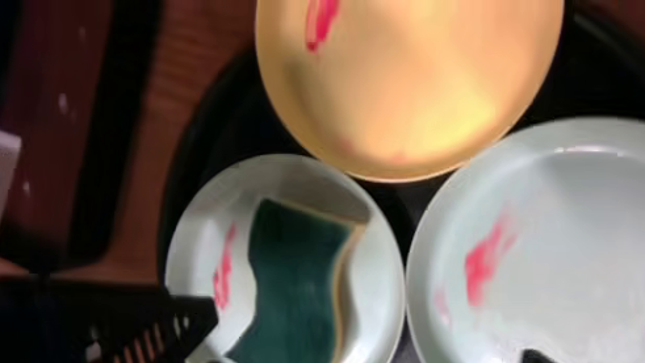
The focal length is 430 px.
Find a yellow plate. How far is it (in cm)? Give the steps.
Location: (405, 78)
Opposite edges: (267, 90), (537, 90)
Size in pixels = 537 - 267 = 270 px
Actual size ~ 16.8 cm
Depth = focal length * actual size / size in pixels = 430 * 16.8 / 270 = 26.8 cm
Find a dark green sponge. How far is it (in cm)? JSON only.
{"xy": [288, 349], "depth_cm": 27.1}
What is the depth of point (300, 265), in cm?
27.1
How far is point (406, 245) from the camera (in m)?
0.279
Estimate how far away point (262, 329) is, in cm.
28.0
